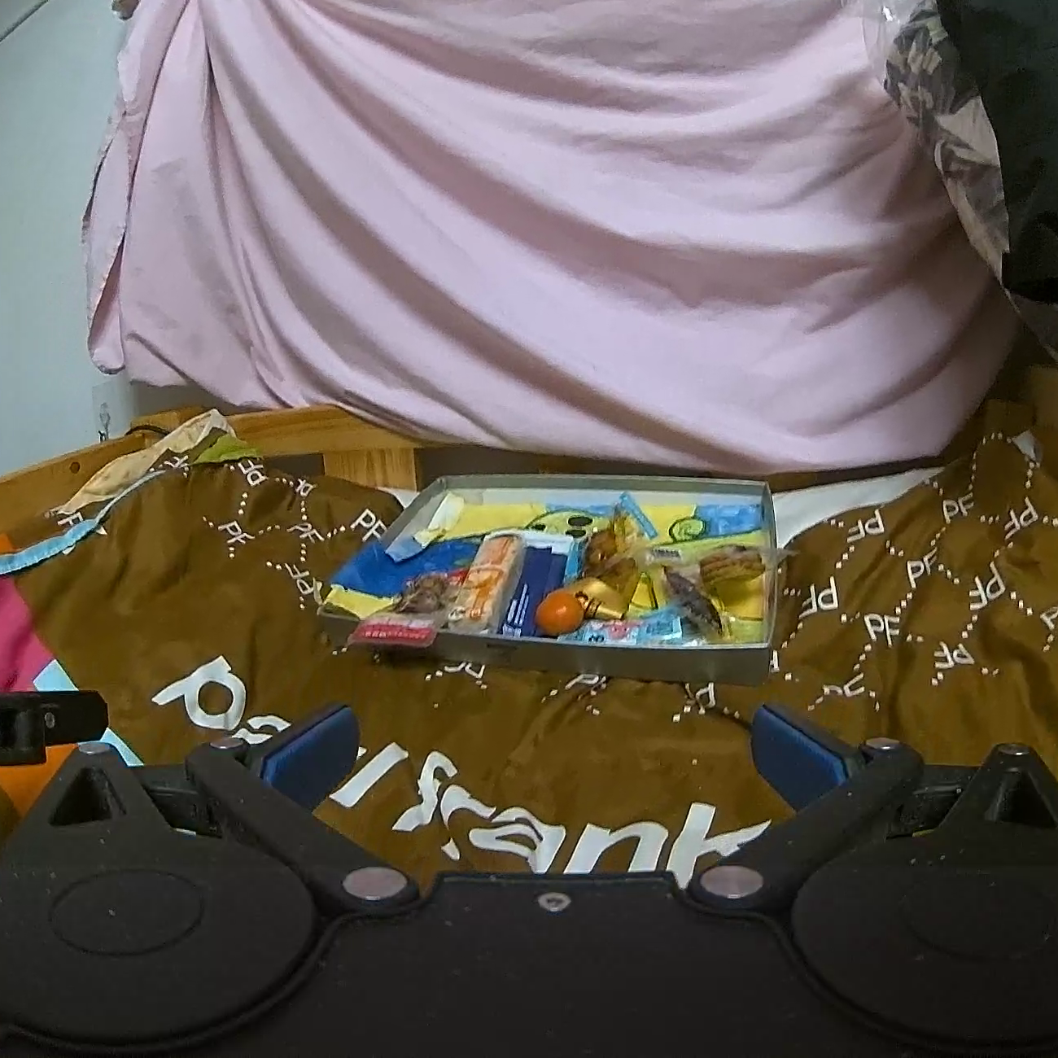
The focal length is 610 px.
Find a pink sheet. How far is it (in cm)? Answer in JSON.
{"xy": [627, 229], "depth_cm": 54.7}
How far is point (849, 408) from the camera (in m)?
0.560
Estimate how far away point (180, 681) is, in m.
0.343
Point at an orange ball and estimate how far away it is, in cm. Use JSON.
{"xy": [558, 615], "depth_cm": 43.2}
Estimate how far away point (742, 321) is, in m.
0.587
